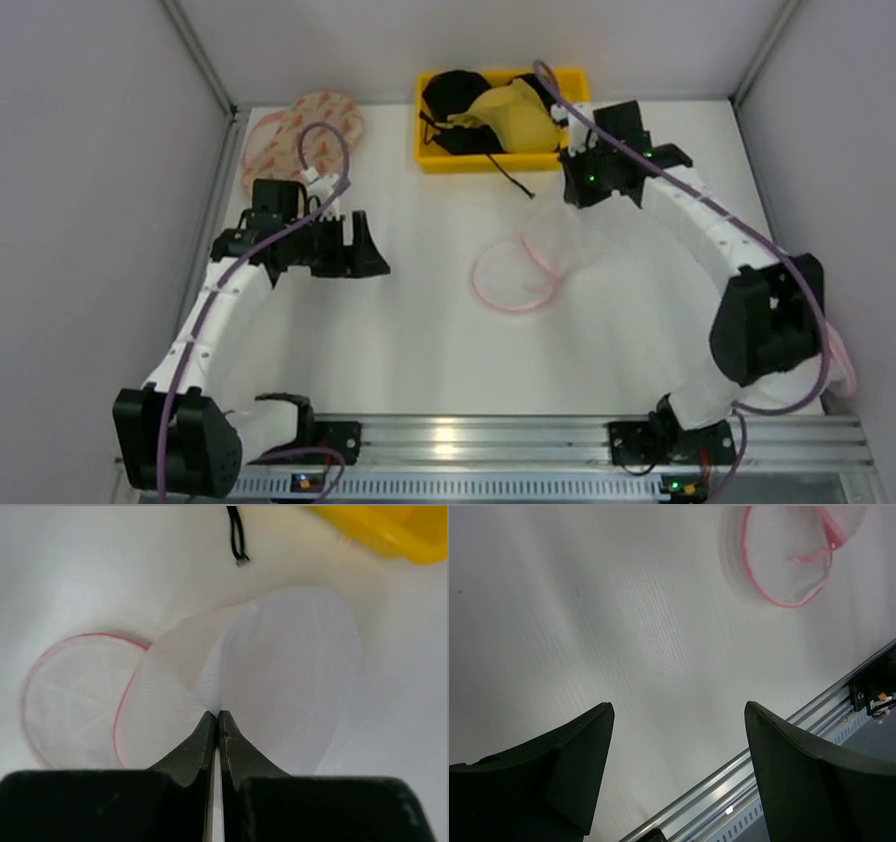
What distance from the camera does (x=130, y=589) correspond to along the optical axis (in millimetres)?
260

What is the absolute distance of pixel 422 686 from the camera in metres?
0.264

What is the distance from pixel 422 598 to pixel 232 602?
168 millimetres

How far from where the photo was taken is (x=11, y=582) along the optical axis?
26.3 centimetres

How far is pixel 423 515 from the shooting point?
218mm

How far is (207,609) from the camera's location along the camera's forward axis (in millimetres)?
260

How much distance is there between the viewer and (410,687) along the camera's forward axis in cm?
26.4

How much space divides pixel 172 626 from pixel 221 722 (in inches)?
6.40

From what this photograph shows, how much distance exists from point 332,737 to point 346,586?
0.142 m

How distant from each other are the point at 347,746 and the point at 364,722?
0.029 metres

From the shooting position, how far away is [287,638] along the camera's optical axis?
0.254 meters

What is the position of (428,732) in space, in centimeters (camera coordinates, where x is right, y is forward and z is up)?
(20.1, 27.2, -5.8)

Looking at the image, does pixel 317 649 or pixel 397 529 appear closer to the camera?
pixel 397 529

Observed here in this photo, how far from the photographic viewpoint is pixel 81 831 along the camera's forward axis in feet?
0.097

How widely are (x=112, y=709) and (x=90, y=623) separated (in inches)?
3.36

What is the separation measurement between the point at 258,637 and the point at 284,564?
69 millimetres

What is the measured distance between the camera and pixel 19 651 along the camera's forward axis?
0.904ft

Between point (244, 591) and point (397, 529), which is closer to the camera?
point (397, 529)

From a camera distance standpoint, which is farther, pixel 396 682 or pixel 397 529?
pixel 396 682

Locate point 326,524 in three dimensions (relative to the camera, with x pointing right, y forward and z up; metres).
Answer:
(0.088, 0.242, 0.128)

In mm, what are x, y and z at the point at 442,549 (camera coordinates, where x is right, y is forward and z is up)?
(148, 189, 84)
